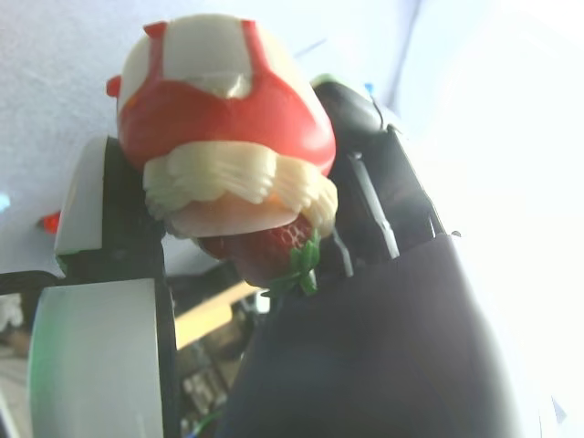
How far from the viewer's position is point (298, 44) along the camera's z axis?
0.28 m

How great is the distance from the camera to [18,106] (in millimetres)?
197

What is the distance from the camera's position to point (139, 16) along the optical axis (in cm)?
18.9

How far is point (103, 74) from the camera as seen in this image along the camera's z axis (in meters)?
0.21

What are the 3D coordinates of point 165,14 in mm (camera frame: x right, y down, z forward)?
(-97, -145, 195)

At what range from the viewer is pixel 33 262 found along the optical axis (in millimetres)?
382

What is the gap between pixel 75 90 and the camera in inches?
8.28

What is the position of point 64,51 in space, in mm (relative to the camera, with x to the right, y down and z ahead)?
(-155, -114, 183)

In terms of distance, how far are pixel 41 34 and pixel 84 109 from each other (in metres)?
0.07

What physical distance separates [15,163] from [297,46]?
0.854 feet

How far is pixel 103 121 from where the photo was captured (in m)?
0.25

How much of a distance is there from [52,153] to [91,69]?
9.3cm

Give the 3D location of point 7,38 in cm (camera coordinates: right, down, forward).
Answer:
(-17.0, -10.9, 16.0)

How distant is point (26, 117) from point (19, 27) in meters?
0.07

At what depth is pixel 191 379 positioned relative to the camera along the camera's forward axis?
2.15 meters

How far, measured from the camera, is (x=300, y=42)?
282 millimetres
